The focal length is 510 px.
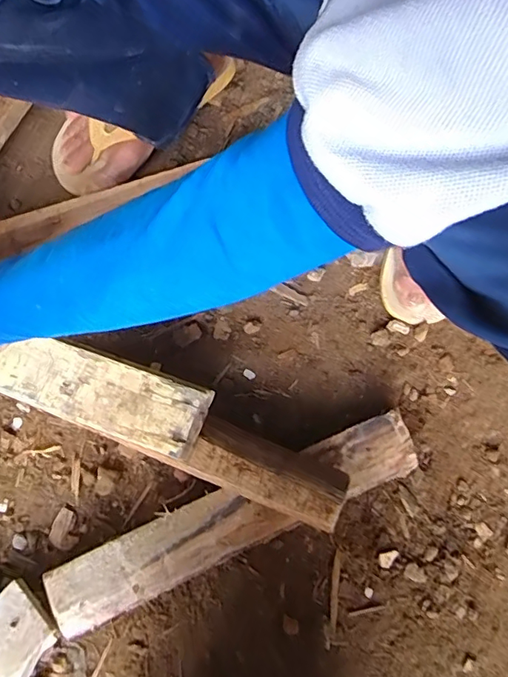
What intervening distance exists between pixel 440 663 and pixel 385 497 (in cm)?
14.1

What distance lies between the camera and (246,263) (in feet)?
0.860

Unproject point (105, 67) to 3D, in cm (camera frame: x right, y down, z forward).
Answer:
(-11.1, -20.3, 37.8)

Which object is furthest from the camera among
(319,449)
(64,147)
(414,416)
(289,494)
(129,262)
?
(64,147)

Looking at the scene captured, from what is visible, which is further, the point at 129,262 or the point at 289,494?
the point at 289,494

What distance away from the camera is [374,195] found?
7.19 inches

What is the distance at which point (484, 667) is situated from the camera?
16.97 inches

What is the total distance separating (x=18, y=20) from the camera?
260 mm

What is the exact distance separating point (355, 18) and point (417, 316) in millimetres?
374

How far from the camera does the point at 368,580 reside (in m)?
0.453

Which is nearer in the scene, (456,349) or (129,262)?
(129,262)

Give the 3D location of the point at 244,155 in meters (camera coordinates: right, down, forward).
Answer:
(-0.004, -0.088, 0.243)

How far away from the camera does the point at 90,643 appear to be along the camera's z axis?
17.35 inches

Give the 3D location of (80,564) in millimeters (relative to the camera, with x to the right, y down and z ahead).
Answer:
(-144, 187, 420)

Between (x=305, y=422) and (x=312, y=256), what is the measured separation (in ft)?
0.874

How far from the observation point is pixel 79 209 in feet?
1.672

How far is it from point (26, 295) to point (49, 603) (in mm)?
260

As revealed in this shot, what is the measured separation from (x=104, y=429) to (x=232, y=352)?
154mm

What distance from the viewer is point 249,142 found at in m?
0.247

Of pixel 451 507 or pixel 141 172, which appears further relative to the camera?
pixel 141 172

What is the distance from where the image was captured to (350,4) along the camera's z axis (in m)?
0.183

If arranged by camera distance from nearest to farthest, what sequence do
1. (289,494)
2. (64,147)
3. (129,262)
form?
(129,262)
(289,494)
(64,147)

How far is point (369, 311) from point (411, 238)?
1.125 ft
